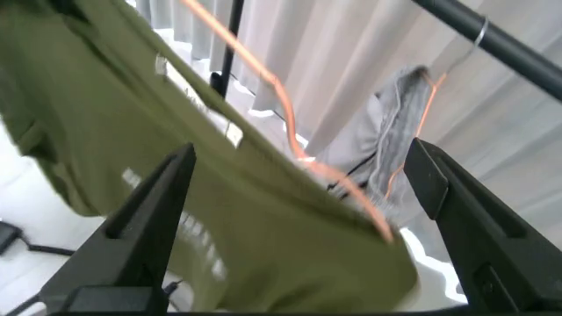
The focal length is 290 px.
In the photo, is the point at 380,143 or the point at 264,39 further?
the point at 264,39

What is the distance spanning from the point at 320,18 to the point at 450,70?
560mm

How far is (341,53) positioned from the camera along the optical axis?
119.6 centimetres

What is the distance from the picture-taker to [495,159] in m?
0.971

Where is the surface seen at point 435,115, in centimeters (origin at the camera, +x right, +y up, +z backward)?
(55.5, 15.1, -101.5)

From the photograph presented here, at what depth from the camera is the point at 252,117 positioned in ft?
5.431

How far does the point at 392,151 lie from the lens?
1.419 ft

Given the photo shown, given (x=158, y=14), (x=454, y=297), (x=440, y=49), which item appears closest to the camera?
(x=440, y=49)

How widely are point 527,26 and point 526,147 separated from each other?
0.374 metres

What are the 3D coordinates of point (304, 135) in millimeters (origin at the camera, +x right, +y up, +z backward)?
(136, 124, -1615)

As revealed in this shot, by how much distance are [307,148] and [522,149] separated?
90.5 cm

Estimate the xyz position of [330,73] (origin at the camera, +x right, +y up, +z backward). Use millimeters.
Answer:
(227, 380, -1284)

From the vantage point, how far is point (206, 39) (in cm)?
164.7

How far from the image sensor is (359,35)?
110.2 cm

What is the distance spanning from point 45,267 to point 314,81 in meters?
1.290

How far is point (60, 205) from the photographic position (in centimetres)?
109.7

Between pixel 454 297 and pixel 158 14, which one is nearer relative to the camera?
pixel 454 297

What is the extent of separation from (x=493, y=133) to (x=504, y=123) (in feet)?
0.162

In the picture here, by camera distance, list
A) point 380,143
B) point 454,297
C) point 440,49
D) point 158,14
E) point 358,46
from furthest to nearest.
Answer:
1. point 158,14
2. point 454,297
3. point 358,46
4. point 440,49
5. point 380,143

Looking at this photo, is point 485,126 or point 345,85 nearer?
point 485,126

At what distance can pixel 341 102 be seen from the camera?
4.153 feet

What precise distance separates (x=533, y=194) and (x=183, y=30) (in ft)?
6.181

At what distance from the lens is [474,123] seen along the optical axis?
3.114ft
